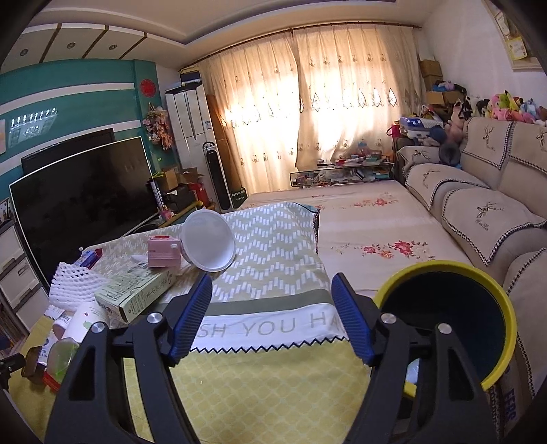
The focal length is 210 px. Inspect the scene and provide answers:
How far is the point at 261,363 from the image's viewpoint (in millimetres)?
155

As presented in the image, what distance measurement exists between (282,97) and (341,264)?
7.337 feet

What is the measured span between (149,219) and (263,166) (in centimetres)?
162.0

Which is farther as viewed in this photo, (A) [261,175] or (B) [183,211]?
(A) [261,175]

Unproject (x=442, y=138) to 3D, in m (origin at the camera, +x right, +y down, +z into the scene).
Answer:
(1.669, -0.837, 1.413)

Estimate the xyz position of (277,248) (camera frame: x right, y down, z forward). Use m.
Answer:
(0.010, 0.037, 0.320)

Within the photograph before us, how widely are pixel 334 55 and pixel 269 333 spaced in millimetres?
2879

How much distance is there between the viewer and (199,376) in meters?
0.147

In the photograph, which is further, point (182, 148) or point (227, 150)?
point (227, 150)

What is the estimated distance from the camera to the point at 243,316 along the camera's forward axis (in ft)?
0.697

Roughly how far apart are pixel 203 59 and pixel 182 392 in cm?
339.4

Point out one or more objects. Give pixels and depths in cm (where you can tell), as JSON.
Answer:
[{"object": "white bowl", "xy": [209, 241], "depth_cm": 29.5}, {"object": "yellow-rimmed trash bin", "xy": [455, 324]}, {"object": "sofa", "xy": [479, 205]}, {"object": "green box", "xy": [137, 297], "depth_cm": 20.9}, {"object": "pink box", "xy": [164, 251], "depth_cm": 26.8}]

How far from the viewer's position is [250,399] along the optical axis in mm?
123

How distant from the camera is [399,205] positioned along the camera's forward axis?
58.96 inches

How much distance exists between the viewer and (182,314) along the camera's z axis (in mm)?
76

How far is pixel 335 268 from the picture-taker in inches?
39.87

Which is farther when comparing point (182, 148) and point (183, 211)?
point (182, 148)

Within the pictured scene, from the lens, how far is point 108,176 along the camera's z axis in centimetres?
138.1
